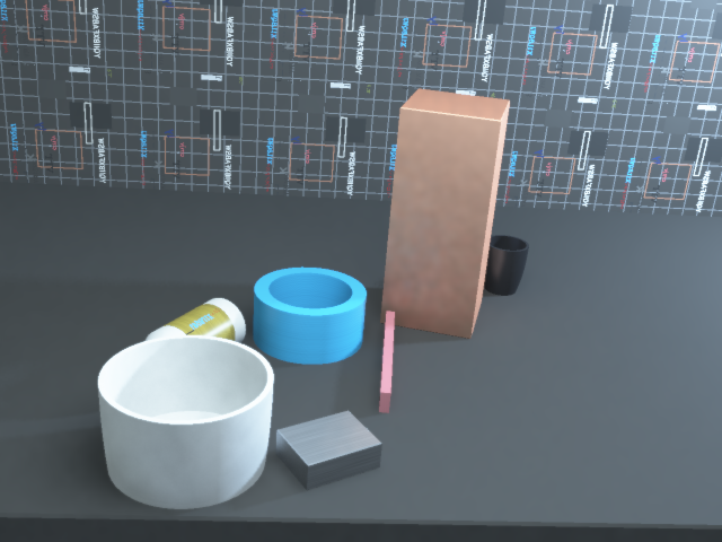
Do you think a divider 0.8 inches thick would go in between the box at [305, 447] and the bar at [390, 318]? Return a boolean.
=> True
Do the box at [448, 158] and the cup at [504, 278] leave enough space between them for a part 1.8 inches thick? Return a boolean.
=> False
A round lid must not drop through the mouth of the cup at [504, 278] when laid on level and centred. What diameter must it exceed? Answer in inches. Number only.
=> 1.6
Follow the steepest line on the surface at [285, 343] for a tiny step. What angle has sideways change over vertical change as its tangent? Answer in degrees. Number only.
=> 0
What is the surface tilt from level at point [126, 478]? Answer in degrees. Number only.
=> 86
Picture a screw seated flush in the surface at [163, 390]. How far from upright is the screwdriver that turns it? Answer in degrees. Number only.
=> 87
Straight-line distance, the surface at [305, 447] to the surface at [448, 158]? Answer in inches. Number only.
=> 11.7
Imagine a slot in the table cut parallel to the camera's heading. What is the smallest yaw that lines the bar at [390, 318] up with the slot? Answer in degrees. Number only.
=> 1
